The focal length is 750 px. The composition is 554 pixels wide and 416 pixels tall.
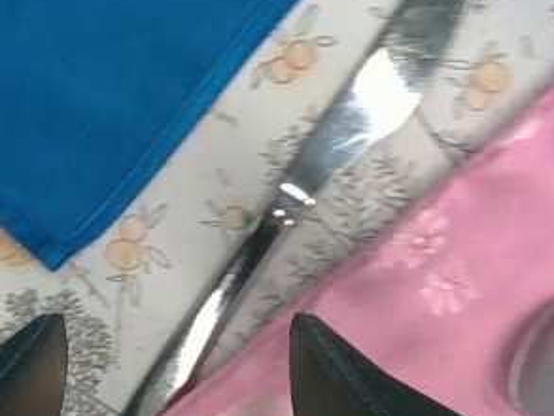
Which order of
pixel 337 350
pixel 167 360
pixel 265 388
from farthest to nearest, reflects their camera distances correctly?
pixel 167 360 → pixel 265 388 → pixel 337 350

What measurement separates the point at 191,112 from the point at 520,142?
4.12 inches

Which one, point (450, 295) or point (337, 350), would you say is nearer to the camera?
point (337, 350)

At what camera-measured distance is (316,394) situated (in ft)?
0.39

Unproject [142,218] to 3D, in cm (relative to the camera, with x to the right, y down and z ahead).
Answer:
(-4.8, 0.4, 25.9)

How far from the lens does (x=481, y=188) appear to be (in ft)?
0.76

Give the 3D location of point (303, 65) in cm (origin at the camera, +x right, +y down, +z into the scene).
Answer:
(0.8, -4.7, 25.2)

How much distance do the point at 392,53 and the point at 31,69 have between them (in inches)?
4.92

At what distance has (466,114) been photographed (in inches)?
9.78

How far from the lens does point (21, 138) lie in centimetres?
26.0

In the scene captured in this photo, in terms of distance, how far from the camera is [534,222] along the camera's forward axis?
0.776ft

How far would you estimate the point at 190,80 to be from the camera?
255 millimetres

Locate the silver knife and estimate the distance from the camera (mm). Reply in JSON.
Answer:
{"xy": [333, 154], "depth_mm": 252}

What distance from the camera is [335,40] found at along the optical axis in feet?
0.82

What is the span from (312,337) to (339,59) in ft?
0.47

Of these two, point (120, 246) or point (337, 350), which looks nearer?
point (337, 350)

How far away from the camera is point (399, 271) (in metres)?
0.23

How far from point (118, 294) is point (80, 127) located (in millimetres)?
61
